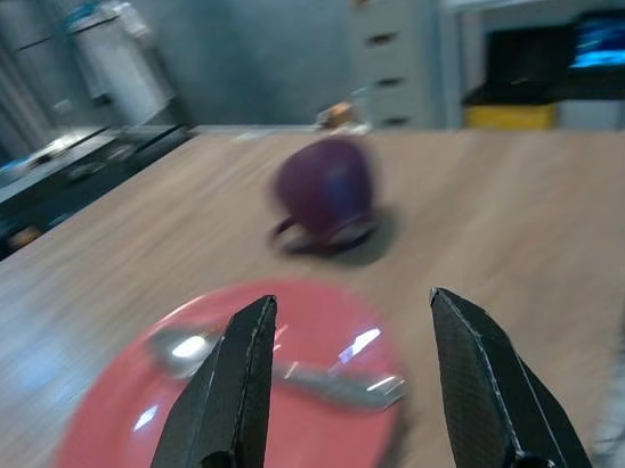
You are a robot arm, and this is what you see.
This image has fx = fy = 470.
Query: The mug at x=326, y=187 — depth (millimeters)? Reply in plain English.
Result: The depth at the mug at x=326, y=187 is 395 millimeters.
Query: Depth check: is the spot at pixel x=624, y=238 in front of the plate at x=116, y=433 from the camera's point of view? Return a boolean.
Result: false
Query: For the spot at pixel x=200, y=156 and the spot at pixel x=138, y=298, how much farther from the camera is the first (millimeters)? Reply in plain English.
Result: The depth of the spot at pixel x=200, y=156 exceeds that of the spot at pixel x=138, y=298 by 327 millimeters.
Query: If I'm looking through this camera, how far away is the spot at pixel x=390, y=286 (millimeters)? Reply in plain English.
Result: From the viewpoint of this photo, the spot at pixel x=390, y=286 is 372 millimeters away.
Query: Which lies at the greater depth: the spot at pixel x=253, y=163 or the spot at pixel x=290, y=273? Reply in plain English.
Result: From the camera's viewpoint, the farther of the spot at pixel x=253, y=163 and the spot at pixel x=290, y=273 is the spot at pixel x=253, y=163.
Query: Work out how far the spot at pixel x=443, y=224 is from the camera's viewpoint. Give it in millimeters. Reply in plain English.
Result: The camera sees the spot at pixel x=443, y=224 at a depth of 425 millimeters.
